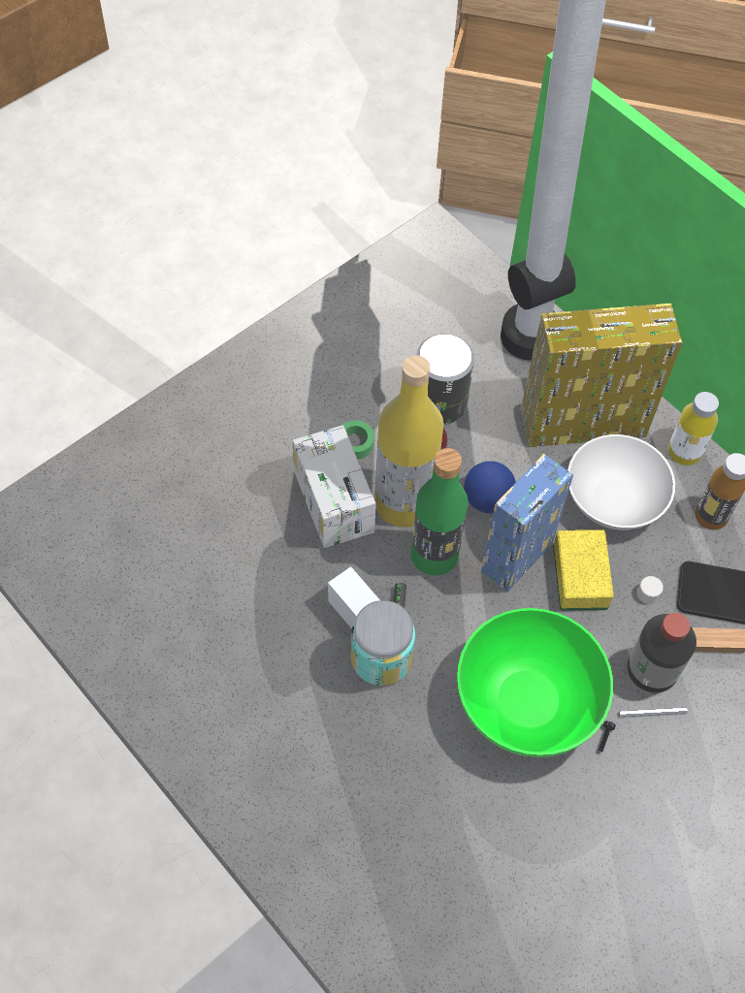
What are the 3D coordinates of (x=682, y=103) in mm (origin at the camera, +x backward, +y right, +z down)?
(-2625, 614, -779)

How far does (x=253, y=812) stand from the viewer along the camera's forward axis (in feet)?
4.936

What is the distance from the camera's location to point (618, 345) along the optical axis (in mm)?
1575

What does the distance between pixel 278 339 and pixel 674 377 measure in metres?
0.683

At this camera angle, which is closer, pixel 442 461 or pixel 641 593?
pixel 442 461

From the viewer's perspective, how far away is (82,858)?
227.9cm

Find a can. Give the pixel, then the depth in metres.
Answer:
(448, 373), 1.674 metres

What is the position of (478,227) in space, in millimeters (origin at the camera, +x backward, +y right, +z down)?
(-2994, 240, -608)

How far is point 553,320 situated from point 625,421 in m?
0.206

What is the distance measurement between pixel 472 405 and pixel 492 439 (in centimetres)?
5.8

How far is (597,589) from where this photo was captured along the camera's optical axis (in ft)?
5.279

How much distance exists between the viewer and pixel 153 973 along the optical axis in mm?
2190

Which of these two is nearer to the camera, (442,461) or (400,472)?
(442,461)

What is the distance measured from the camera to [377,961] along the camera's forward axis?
4.684 ft

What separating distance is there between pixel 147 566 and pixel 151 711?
19.1 centimetres

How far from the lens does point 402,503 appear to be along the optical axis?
1.637 meters

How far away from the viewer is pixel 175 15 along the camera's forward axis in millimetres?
3310
